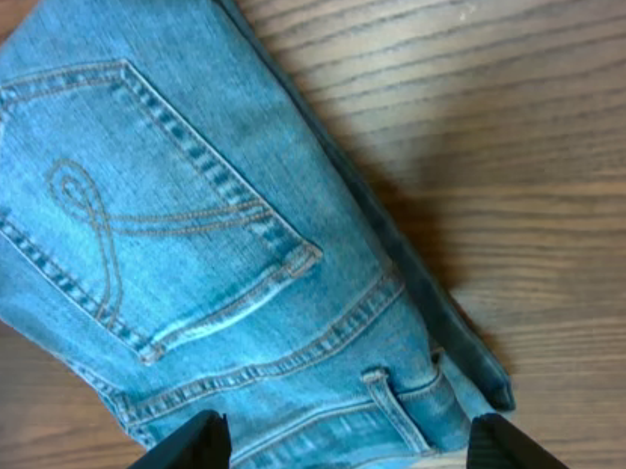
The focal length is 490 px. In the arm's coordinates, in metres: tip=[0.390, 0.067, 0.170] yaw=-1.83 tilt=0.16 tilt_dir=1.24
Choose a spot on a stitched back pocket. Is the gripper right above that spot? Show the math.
Stitched back pocket: pixel (142, 225)
Spot straight below the gripper: (405, 189)
Error right in the image ≈ -0.126 m
Error up in the image ≈ -0.013 m
Image right, in the arm's axes = (cos(yaw), sin(yaw)) = (cos(-1.83), sin(-1.83)) = (-0.256, -0.967)
Image up, in the arm's axes = (-sin(yaw), cos(yaw)) = (0.967, -0.256)
Move = error right × image right + error up × image up = -0.126 × (-0.256, -0.967) + (-0.013) × (0.967, -0.256) = (0.020, 0.125) m
Goal = tip + move = (0.390, 0.067) + (0.020, 0.125) = (0.410, 0.192) m
Length of the move = √(0.020² + 0.125²) = 0.127 m
Lined up (within 0.02 m)? 0.127 ≥ 0.02, so no
